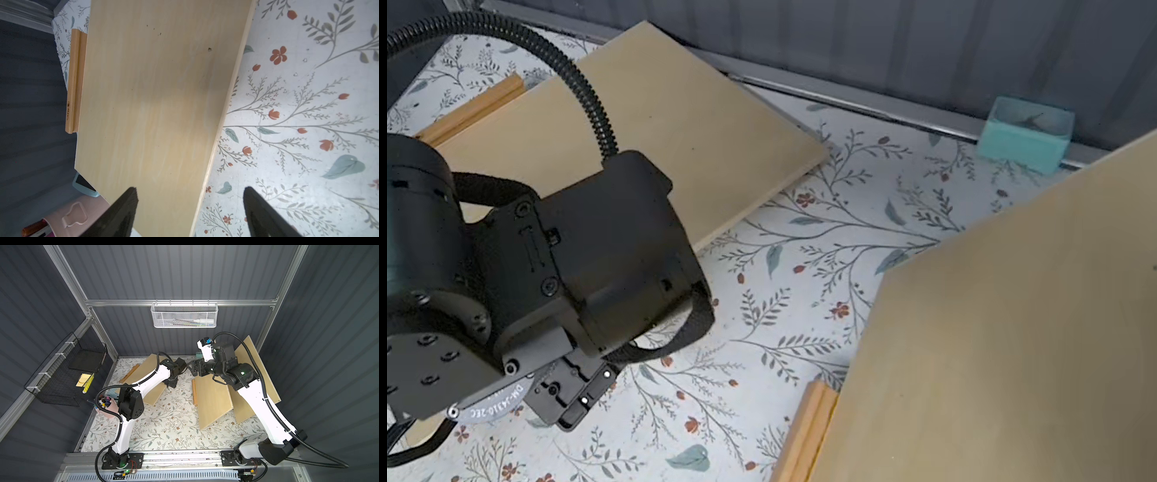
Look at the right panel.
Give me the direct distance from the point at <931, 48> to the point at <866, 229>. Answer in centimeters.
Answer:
About 16.3 cm
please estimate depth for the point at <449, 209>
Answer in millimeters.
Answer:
About 175 mm
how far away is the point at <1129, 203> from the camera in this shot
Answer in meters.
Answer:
About 0.315 m
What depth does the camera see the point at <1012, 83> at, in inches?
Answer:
About 23.2 in
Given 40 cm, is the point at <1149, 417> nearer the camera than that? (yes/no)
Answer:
Yes
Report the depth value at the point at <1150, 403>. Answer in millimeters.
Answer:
About 257 mm
